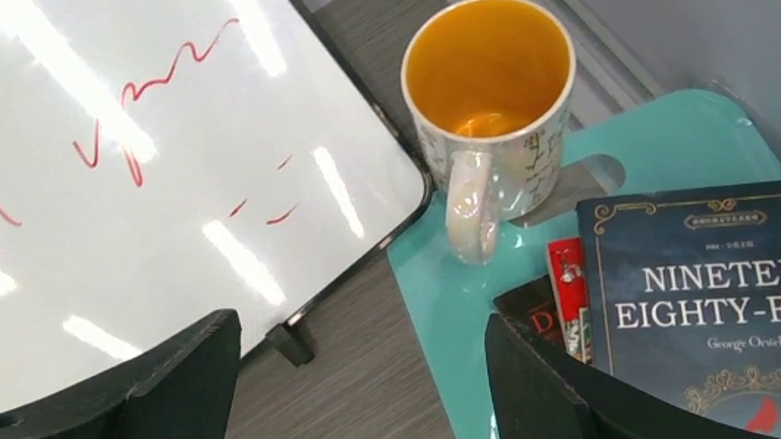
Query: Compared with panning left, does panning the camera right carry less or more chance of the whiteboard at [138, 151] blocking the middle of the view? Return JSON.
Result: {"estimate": "less"}
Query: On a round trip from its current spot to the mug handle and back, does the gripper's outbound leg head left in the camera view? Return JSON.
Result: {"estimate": "no"}
